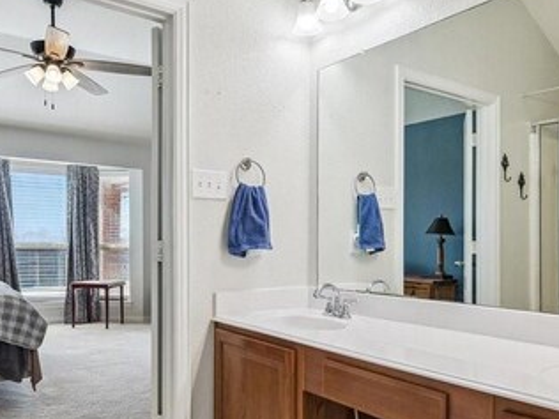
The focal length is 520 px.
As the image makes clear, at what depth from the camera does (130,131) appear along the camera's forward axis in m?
6.31

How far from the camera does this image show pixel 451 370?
128cm

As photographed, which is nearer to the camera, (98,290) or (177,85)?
(177,85)

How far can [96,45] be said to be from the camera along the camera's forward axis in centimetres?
409

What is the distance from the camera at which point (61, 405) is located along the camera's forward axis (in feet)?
10.7

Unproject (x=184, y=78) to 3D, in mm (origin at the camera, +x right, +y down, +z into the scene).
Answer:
(-388, -526, 2143)

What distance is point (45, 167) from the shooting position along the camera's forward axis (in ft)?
21.1

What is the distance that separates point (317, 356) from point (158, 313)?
0.84 m

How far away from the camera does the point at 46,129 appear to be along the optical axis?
6.17 m

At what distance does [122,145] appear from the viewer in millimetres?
6760

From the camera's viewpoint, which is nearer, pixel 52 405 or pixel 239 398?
pixel 239 398

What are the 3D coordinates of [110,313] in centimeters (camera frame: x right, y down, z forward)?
(-223, 139, 671)

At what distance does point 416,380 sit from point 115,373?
329 cm

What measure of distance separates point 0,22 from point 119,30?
0.76m

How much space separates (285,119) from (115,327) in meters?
4.66

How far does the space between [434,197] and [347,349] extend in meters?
0.84

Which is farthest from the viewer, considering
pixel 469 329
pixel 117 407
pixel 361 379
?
pixel 117 407

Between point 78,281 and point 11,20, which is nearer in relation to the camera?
point 11,20

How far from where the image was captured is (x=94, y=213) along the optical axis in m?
6.71

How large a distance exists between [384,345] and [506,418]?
0.49 meters

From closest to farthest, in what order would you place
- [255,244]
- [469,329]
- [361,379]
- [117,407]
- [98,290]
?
1. [361,379]
2. [469,329]
3. [255,244]
4. [117,407]
5. [98,290]

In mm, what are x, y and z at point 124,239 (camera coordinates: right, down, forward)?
(-2095, 424, 6947)

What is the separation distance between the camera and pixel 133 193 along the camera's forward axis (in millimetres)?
6946
